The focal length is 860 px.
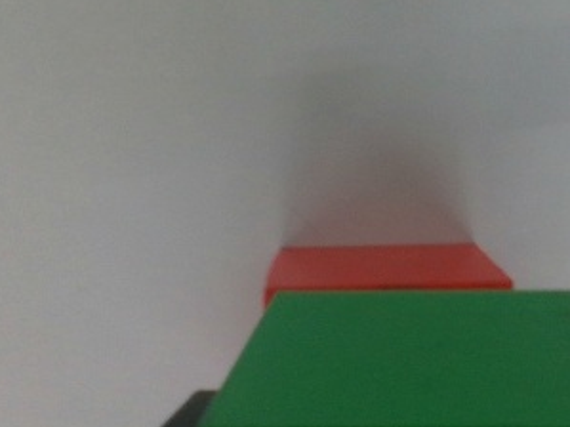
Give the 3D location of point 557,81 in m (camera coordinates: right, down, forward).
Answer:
(0.067, -0.033, 0.209)

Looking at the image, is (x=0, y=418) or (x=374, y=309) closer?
(x=374, y=309)

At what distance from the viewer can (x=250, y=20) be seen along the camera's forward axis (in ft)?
0.698

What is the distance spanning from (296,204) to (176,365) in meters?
0.050

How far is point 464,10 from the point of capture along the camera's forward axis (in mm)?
209

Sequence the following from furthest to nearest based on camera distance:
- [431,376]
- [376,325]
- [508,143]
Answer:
[508,143] > [376,325] > [431,376]

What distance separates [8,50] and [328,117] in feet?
0.253

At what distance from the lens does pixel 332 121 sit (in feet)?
0.700

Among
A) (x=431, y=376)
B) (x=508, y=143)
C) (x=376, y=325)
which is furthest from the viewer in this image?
(x=508, y=143)

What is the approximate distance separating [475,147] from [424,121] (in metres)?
0.015

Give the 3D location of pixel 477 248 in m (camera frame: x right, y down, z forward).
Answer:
(0.048, 0.009, 0.213)

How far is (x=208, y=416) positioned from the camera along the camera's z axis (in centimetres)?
10.8

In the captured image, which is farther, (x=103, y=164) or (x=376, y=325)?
(x=103, y=164)

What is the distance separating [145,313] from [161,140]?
0.043 m

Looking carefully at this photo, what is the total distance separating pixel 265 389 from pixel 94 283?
11.7 cm

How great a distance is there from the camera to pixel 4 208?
21.9cm

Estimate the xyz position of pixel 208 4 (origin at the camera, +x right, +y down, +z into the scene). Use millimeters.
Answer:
(-18, -50, 213)

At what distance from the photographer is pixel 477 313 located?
14.0cm

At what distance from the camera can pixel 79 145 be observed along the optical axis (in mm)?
217

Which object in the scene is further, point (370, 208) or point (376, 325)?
point (370, 208)

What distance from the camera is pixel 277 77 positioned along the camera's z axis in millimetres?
213

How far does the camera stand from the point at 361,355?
0.397ft
